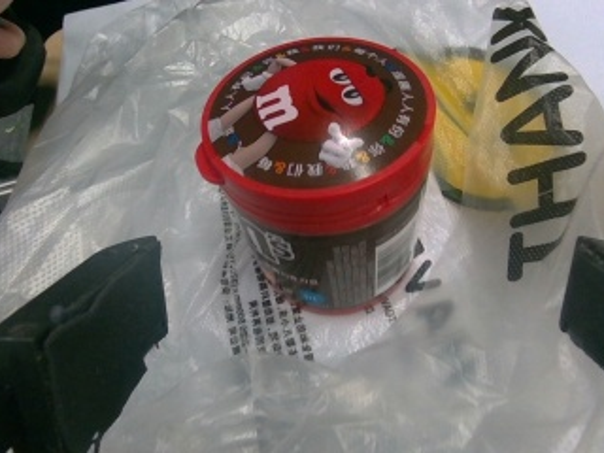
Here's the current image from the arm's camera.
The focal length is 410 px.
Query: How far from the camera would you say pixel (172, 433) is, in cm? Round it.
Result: 11 cm.
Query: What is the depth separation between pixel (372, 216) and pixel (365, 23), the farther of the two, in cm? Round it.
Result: 13 cm.
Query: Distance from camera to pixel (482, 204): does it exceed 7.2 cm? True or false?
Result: True.
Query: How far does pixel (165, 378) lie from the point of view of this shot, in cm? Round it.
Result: 15 cm.
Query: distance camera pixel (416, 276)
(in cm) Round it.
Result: 16 cm.
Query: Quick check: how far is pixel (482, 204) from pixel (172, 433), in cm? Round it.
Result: 13 cm.
